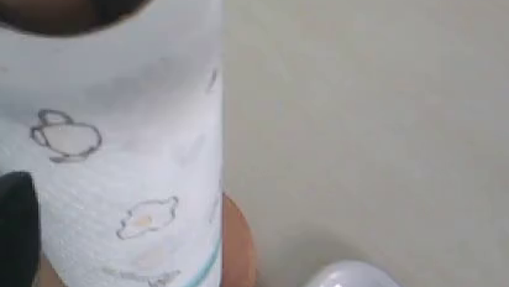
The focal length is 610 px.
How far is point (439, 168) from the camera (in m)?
0.447
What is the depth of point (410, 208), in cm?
42.4
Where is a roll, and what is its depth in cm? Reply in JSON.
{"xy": [108, 111], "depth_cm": 14.1}
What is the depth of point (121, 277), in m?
0.228
